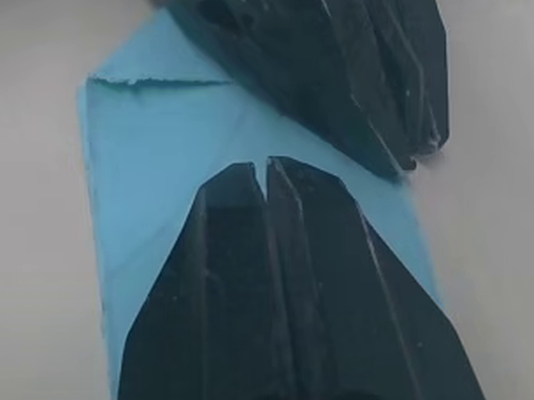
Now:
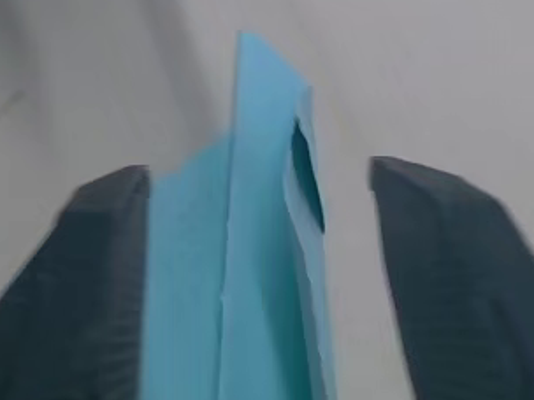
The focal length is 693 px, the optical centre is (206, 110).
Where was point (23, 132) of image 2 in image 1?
out of view
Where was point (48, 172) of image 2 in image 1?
out of view
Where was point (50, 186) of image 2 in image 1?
out of view
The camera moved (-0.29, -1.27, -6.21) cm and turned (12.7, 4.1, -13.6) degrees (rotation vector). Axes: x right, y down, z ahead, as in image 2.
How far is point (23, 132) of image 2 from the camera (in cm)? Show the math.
In image 1: out of view, so can't triangulate
Depth ≈ 18.2 cm
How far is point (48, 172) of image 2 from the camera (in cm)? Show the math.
In image 1: out of view, so can't triangulate
Depth ≈ 17.6 cm
